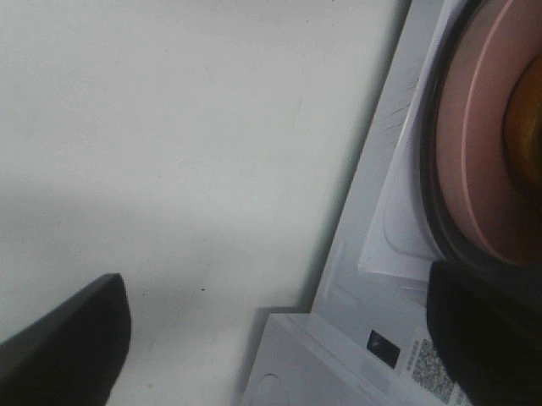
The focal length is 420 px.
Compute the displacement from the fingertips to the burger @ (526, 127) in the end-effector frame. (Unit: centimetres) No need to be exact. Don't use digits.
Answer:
right: eighteen centimetres; up: one centimetre; forward: eighteen centimetres
